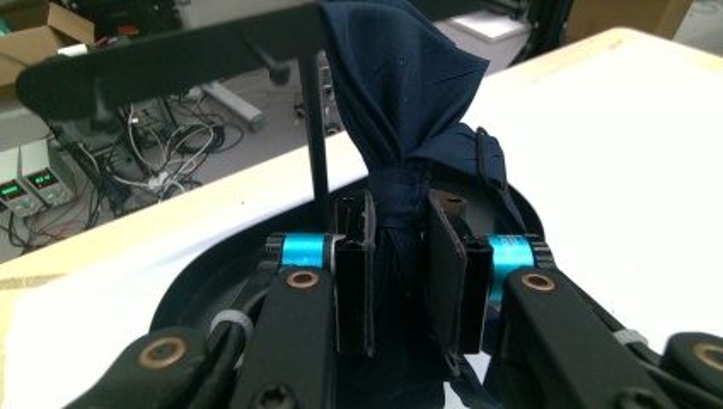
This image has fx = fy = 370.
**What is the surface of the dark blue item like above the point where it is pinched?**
It is creased and gathered into folds that fan out.

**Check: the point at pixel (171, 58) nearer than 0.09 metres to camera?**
No

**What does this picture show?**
A black robotic gripper holds a bunched-up piece of dark navy material over a table, with cables and equipment on the floor behind.

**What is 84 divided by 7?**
84 divided by 7 is 12.

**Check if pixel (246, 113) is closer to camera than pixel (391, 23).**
No

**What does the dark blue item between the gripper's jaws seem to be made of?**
Thin fabric

